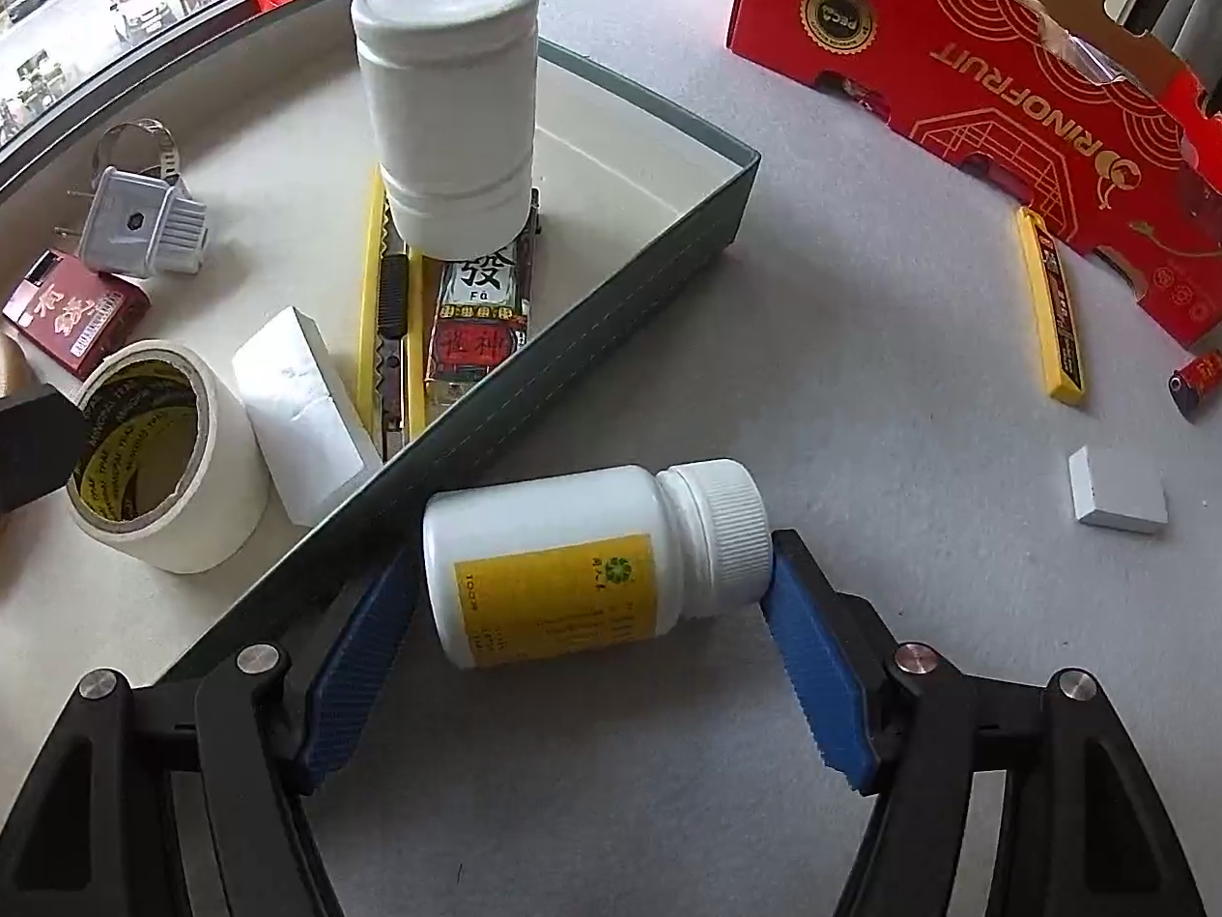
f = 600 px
### For someone behind the camera facing the same way, is the small tape roll at (208,488) on their left-hand side?
Options: no | yes
yes

### With a dark bar growing down from the image's top, would the white jar at (444,30) stay uncovered longer than the small tape roll at (208,488)?
Options: yes | no
no

### From which side should air be blown at the red fruit box at (997,65) to move it away from the photo's middle, right or left?
Options: right | left
left

